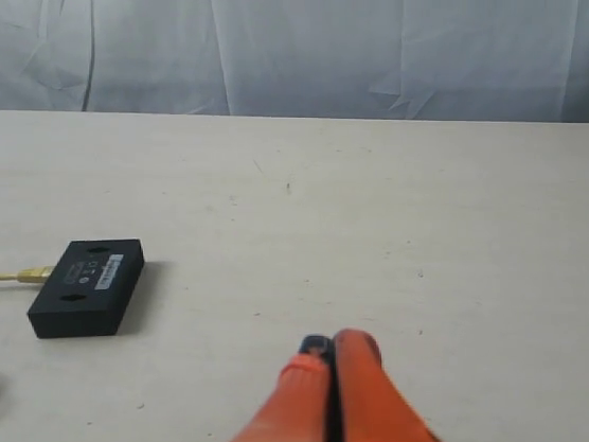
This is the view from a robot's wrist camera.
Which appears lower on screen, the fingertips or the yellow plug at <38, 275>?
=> the fingertips
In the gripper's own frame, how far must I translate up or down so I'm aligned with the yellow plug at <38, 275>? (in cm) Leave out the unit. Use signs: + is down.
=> 9.3
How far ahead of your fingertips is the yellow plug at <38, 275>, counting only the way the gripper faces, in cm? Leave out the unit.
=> 25.4
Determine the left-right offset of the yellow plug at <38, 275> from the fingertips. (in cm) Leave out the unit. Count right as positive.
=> -21.7
